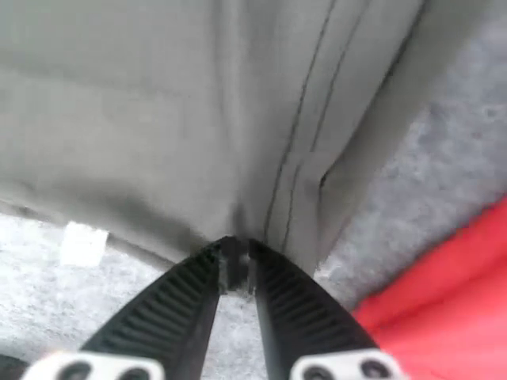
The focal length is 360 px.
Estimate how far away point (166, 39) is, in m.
0.098
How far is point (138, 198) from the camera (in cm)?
13.5
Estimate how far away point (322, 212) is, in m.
0.121
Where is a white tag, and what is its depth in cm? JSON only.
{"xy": [83, 245], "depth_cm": 16.3}
